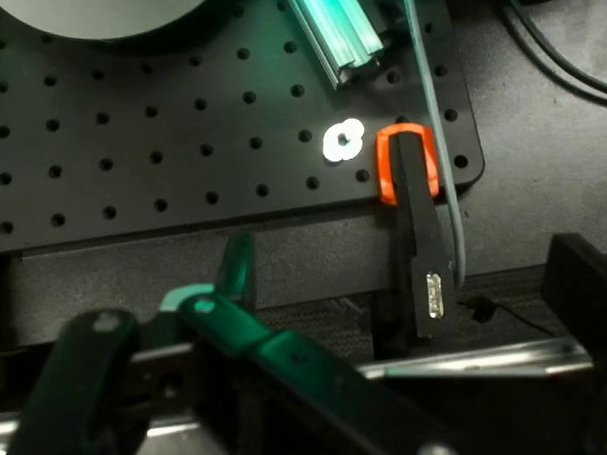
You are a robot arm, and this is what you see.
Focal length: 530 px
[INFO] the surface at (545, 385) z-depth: 4 in
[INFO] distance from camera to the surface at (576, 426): 3 in
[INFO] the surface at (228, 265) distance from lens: 5 in
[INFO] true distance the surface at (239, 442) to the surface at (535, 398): 2 in
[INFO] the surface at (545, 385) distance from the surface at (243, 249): 3 in
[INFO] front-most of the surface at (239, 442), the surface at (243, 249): the surface at (239, 442)
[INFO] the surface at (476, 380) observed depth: 4 in
